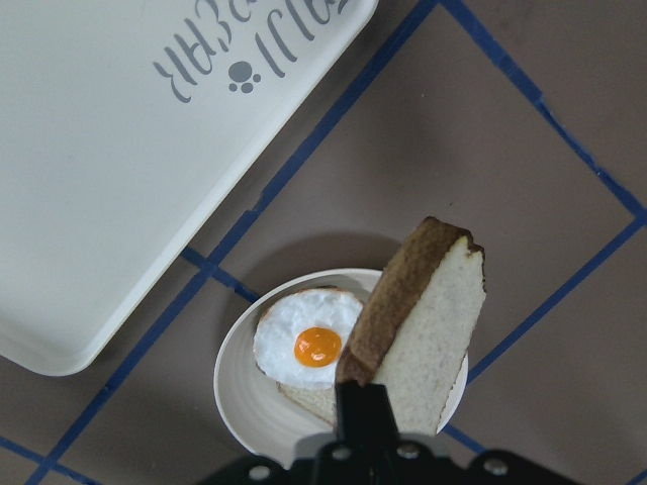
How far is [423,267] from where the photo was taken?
169mm

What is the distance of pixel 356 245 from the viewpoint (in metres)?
0.352

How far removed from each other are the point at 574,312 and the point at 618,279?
4.4cm

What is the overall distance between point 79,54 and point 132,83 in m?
0.034

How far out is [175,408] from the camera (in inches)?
15.46

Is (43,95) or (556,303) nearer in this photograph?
(43,95)

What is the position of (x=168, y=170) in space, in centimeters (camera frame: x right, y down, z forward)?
(-10.9, -4.7, 31.7)

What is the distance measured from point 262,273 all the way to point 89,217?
0.126 m

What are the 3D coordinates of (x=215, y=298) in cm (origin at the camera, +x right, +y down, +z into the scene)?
(-8.7, 4.5, 35.8)

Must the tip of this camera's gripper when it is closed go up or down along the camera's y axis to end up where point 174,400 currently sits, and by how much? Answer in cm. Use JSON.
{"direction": "down", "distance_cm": 7.5}

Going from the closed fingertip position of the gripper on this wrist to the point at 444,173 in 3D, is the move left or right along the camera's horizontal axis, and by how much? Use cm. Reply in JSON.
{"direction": "right", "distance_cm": 7.2}

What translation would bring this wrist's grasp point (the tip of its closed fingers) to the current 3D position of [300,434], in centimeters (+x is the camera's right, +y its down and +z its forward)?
(-3.6, 11.0, 24.5)

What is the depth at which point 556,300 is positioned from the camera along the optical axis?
390mm

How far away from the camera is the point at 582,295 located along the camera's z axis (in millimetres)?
391

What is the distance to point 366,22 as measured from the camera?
0.291 m

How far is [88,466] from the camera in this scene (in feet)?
1.335

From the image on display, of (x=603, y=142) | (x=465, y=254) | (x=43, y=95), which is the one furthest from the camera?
(x=603, y=142)

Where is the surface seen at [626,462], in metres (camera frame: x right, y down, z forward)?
(0.304, 0.229, 0.475)

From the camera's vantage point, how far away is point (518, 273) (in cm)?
37.6

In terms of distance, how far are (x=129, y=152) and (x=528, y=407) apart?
1.317ft

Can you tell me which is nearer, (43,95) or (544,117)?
(43,95)

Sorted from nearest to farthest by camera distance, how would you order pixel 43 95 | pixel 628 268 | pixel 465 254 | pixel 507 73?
pixel 465 254 < pixel 43 95 < pixel 507 73 < pixel 628 268

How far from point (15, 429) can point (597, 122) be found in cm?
51.7

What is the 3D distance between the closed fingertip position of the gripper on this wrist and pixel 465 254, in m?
0.072

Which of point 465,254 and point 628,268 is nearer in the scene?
point 465,254

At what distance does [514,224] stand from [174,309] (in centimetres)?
26.9

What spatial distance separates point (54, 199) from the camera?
31.7 cm
